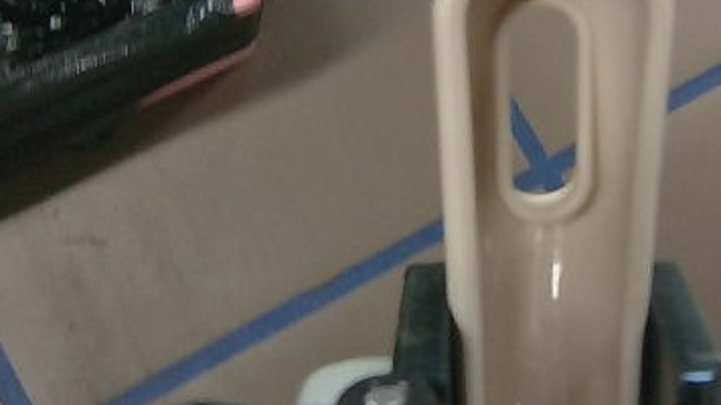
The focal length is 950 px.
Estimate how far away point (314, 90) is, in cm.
42.6
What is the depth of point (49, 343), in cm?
38.6
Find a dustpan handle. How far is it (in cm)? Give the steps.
Pixel: (549, 270)
Edge pixels: (446, 230), (653, 230)
Size in pixels = 653 − 446 = 207 px
Physical size ≈ 2.9 cm
Depth = focal length × physical size / size in pixels = 950 × 2.9 / 207 = 13.3 cm
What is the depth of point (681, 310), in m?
0.138
